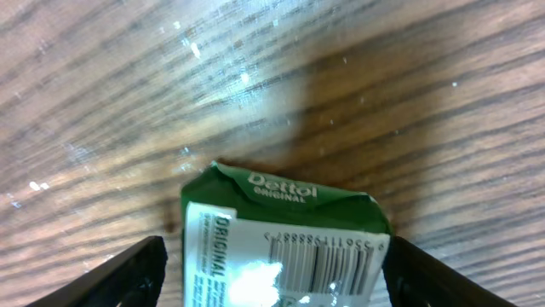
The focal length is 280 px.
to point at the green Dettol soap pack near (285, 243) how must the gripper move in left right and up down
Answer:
0.004 meters right; 0.018 meters up.
